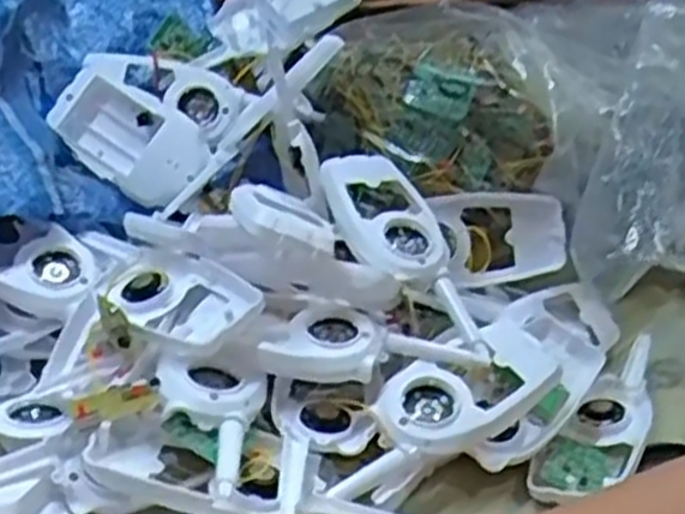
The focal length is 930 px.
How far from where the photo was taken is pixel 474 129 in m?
0.606

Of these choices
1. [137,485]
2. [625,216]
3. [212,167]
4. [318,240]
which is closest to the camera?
[137,485]

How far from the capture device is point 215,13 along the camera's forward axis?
71.1cm

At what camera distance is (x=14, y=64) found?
629 millimetres

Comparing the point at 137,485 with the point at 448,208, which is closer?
the point at 137,485

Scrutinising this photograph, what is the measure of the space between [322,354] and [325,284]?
50 mm

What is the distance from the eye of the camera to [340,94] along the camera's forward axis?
0.648 metres

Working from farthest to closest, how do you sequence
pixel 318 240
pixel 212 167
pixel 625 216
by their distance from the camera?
pixel 212 167
pixel 625 216
pixel 318 240

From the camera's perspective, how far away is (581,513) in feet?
0.807

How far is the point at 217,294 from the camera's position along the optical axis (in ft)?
1.766

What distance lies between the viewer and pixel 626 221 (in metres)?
0.553

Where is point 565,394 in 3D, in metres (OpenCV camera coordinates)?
(0.130, 0.080, 0.540)

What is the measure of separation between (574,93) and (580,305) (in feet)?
0.466

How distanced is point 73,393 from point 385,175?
9.15 inches

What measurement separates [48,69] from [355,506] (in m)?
0.375

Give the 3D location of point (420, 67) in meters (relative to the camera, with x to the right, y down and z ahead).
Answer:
(0.051, -0.122, 0.603)

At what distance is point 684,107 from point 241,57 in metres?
0.312

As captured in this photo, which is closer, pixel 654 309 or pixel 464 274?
pixel 464 274

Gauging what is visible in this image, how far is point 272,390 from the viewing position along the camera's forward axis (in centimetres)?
51.8

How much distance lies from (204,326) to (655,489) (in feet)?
0.985

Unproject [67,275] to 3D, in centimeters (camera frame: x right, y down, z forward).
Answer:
(-16.8, 1.1, 57.7)

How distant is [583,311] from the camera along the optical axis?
61.6 centimetres
